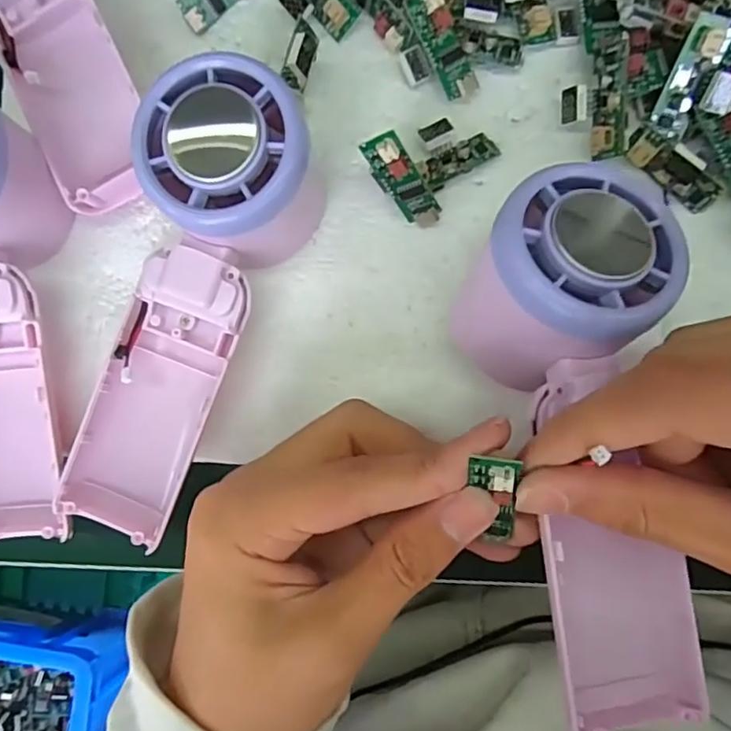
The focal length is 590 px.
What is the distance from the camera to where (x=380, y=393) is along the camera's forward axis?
234mm

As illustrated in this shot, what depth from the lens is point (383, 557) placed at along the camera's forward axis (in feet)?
0.556

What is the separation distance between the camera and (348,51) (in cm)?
24.4

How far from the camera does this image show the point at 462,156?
0.759ft

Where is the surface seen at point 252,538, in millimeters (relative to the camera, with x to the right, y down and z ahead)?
(-33, 50, 166)

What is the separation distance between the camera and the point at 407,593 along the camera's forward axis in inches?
6.61

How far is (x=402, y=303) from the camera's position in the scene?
23.4cm

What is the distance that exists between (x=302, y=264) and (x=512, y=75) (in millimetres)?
111

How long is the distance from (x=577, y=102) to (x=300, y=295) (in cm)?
12.5

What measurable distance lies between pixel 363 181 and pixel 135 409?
0.125 metres

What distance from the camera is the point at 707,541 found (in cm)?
14.5

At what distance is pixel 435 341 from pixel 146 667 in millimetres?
153

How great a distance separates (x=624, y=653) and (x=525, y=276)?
11.9 cm

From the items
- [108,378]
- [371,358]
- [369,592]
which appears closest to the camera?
[369,592]

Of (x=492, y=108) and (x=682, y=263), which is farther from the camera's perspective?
(x=492, y=108)

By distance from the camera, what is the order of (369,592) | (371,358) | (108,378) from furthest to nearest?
(371,358) > (108,378) > (369,592)

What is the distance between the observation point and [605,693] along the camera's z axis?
17.7 centimetres

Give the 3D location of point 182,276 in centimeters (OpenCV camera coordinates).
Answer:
(-6.4, -3.1, 20.5)

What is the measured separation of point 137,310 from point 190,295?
0.024m

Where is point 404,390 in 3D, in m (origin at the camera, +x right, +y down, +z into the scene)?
(0.015, 0.010, 0.234)

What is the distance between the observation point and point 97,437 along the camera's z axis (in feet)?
0.702

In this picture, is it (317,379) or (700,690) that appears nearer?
(700,690)

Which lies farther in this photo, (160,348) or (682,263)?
(160,348)
